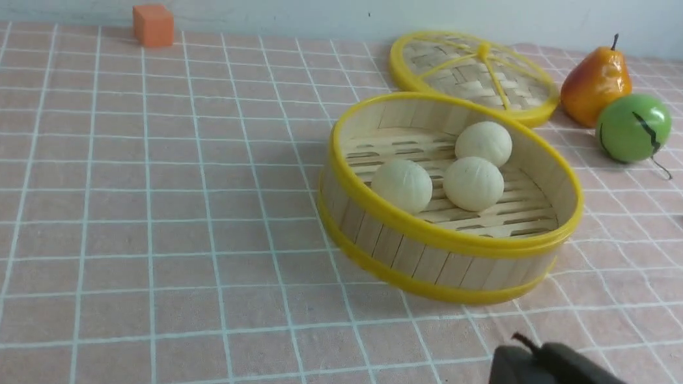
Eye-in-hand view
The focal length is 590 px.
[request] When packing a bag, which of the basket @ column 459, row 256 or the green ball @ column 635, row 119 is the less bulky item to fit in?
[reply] the green ball
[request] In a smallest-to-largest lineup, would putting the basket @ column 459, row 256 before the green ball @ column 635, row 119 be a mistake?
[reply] yes
